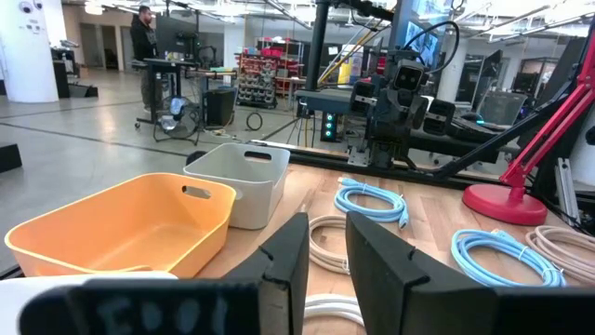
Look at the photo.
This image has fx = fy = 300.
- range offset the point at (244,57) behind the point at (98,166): 6.1 ft
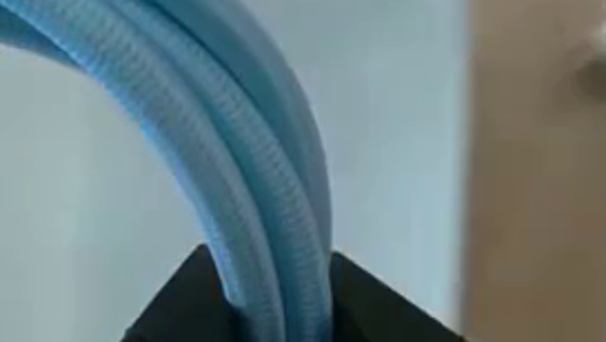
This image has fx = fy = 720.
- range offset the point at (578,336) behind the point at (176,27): 0.4 ft
